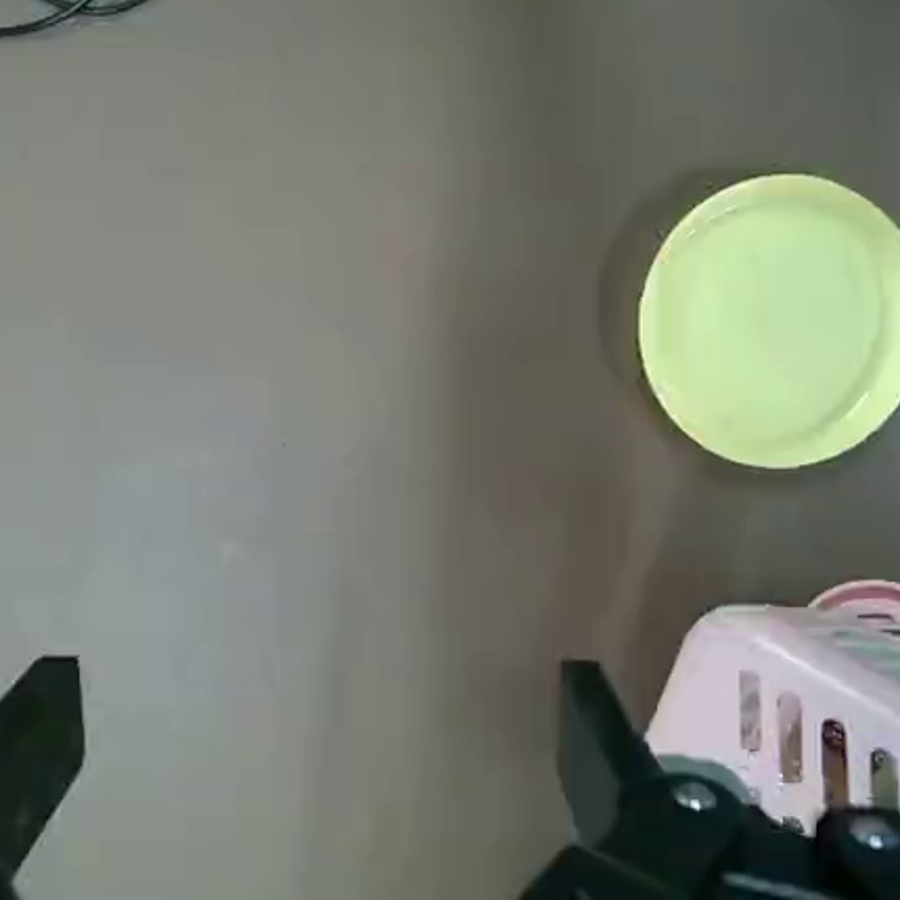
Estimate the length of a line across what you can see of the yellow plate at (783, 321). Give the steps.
Physical size ≈ 18.6 cm
Edge pixels: (782, 174), (782, 467)
Apparent size = 467 − 174 = 293 px
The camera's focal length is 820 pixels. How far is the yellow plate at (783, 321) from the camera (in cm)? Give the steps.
Depth = focal length × physical size ÷ apparent size = 820 × 18.6 ÷ 293 = 52.1 cm
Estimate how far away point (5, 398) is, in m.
0.53
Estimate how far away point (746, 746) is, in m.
0.42
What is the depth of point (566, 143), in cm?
52.4
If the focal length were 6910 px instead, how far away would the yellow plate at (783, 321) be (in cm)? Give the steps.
Depth = focal length × physical size ÷ apparent size = 6910 × 18.6 ÷ 293 = 438.7 cm
